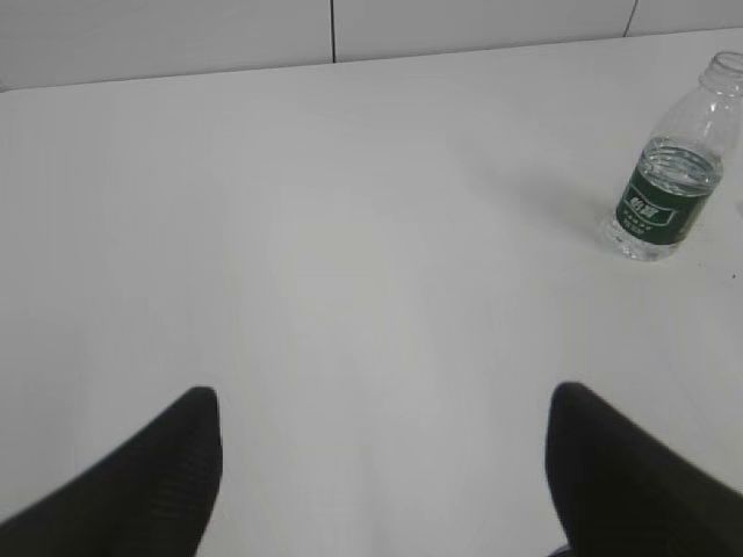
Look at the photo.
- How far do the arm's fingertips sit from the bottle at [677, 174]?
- Approx. 0.39 m
